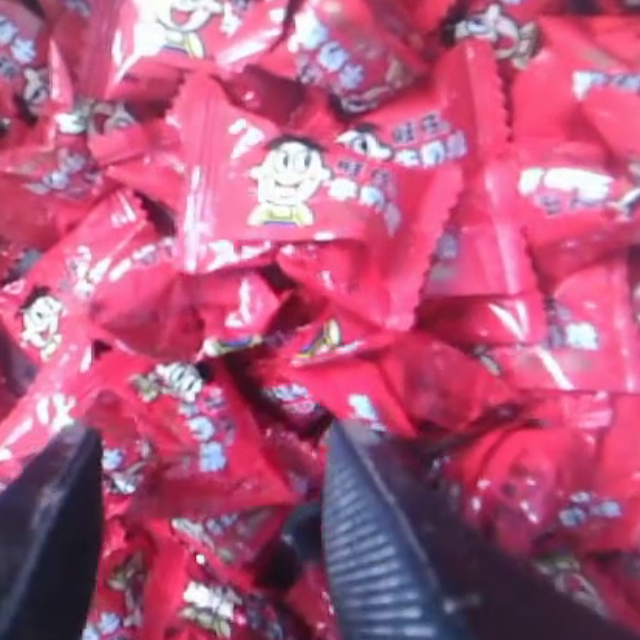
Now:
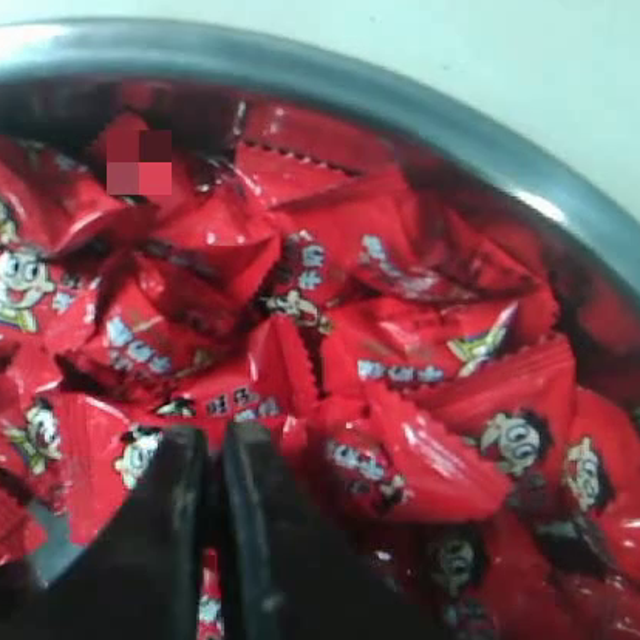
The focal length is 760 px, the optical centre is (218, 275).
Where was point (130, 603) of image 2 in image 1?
on the gripper
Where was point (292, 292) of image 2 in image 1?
[493, 8]
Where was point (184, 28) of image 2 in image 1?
out of view
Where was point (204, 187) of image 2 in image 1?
out of view
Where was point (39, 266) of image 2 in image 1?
out of view
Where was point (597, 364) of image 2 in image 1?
out of view
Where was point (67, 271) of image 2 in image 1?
out of view
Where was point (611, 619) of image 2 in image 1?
out of view
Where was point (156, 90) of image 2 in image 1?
out of view
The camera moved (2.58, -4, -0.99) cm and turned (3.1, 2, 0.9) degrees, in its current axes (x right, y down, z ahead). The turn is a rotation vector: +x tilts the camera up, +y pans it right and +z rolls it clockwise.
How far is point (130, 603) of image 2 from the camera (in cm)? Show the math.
In image 1: it moves with the camera, so can't triangulate
Estimated depth ≈ 7.0 cm
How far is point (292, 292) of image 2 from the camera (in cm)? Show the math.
In image 1: (493, 8)
Lens distortion: small
With the camera's turn undone = (493, 8) rotated by (-3.1, -2, -0.9) degrees = (455, 52)
Shift in y = 52 - 292 = -240 px
Pixels from centre = 52 - 275 = -223 px
Depth = (focal length × move down - pixels from centre × move ahead) / shift = (760 × (-4) - (-223) × (-0.99)) / (-240) = (-3040 - 220.77) / (-240) = -3260.77 / (-240) = 13.6 cm
